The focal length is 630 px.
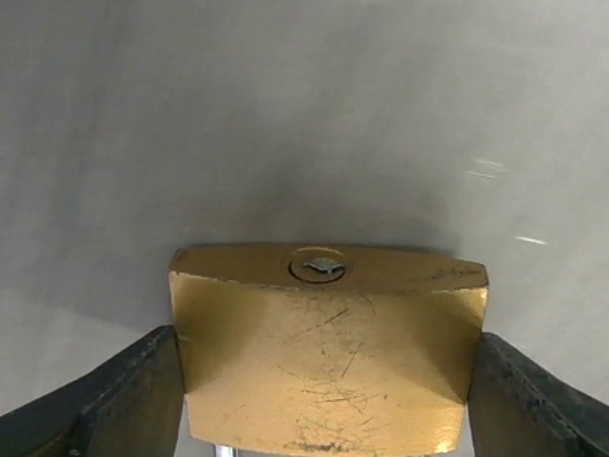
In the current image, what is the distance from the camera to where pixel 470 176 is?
132 millimetres

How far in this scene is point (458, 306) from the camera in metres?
0.12

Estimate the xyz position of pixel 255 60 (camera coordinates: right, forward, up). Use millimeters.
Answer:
(-9, 118, 31)

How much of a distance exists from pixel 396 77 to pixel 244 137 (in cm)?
3.2

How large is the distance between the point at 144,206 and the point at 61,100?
1.04 inches

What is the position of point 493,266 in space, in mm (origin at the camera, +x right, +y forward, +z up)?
(45, 145, -9)

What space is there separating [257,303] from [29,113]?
5.7 cm

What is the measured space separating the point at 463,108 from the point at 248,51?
4.3 centimetres

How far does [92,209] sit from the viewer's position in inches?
5.29

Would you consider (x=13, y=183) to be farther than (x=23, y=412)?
Yes

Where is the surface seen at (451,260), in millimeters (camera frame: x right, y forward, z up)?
(32, 136, -7)

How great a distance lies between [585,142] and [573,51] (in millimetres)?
20

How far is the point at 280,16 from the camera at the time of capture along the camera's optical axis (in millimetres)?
114

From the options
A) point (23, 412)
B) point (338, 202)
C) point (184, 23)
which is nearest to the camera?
point (23, 412)

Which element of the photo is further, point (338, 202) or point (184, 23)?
point (338, 202)

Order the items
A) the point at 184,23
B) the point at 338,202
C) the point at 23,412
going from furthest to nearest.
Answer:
1. the point at 338,202
2. the point at 184,23
3. the point at 23,412

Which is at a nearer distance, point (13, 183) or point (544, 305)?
point (13, 183)

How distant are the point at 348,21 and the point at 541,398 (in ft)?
0.24

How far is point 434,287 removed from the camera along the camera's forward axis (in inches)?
4.79

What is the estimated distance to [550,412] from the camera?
8.8 centimetres

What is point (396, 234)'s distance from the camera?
139 mm

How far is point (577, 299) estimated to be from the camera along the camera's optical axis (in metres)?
0.15

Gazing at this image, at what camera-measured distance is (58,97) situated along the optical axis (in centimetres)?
12.1
